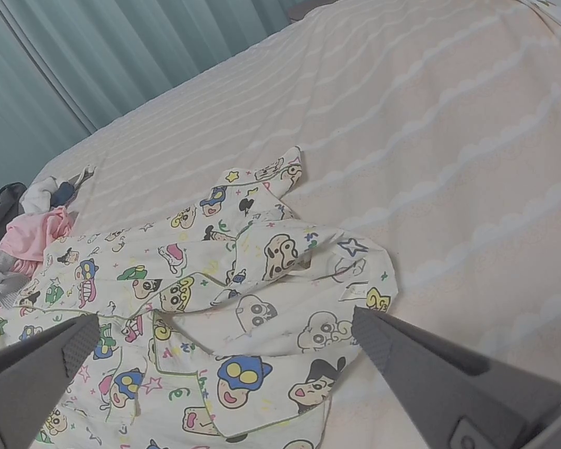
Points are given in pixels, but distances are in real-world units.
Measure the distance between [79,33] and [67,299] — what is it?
148.4 centimetres

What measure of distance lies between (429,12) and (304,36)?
0.36m

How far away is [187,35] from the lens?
3.732 ft

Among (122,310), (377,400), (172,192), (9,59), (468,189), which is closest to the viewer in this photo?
(377,400)

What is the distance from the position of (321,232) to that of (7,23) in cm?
195.2

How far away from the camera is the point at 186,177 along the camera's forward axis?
480 millimetres

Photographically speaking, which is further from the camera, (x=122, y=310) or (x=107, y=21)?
(x=107, y=21)

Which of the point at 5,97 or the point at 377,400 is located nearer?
the point at 377,400

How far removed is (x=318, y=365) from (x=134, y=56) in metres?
1.60

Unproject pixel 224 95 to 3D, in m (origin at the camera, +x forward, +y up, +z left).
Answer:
(0.713, 0.374, 0.152)

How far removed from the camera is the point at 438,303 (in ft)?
0.69

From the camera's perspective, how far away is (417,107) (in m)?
0.30

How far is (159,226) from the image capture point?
0.40 metres

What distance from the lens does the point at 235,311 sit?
0.875 ft

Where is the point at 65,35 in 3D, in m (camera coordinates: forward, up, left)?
(0.934, 1.017, 1.134)

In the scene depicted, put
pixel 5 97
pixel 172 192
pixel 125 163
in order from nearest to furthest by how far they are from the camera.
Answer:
pixel 172 192
pixel 125 163
pixel 5 97

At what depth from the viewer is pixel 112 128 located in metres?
1.03

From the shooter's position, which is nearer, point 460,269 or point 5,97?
point 460,269

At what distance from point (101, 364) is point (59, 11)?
168.7 cm

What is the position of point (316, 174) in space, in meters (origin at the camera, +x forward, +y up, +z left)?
(0.354, 0.064, -0.049)

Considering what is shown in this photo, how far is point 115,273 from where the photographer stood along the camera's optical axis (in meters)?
0.36

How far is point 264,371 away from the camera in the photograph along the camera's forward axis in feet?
0.65

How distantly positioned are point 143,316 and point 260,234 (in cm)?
16.8
